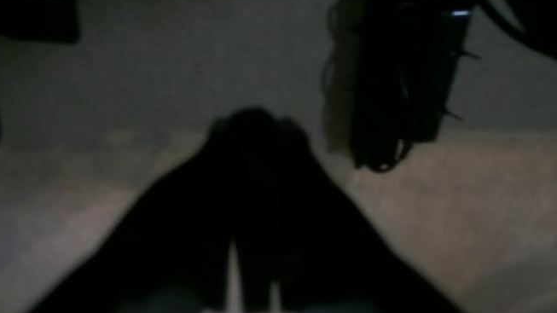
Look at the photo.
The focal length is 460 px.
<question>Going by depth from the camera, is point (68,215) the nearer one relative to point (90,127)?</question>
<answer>no</answer>
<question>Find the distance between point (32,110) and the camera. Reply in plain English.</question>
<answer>It's 68.6 centimetres away.</answer>
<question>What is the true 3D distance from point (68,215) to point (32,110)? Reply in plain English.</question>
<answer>Just about 22.4 centimetres.</answer>
